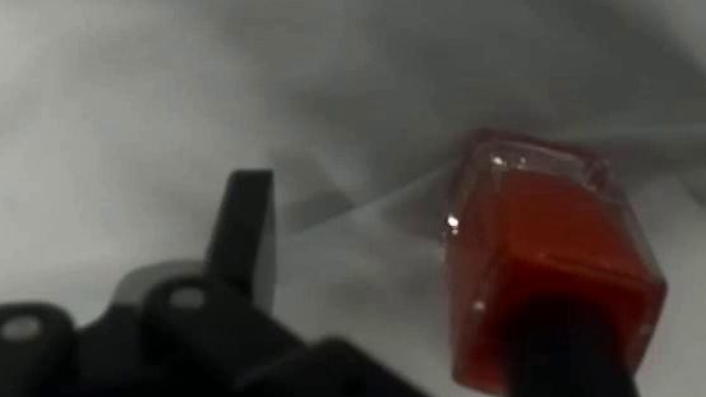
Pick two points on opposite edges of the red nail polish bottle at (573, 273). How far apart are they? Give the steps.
Actual span ≈ 3.6 cm
Opposite edges: (446, 269), (662, 276)
Span in pixels = √((662 - 446)² + (276 - 269)²) = 216 px
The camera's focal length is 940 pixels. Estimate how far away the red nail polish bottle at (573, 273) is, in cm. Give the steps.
Distance from the camera = focal length × actual span / span in pixels = 940 × 3.6 / 216 = 15.7 cm
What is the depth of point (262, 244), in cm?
13.3
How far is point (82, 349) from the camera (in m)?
0.112
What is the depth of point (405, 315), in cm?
18.9
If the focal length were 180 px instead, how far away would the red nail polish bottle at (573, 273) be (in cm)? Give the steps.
Distance from the camera = focal length × actual span / span in pixels = 180 × 3.6 / 216 = 3.0 cm
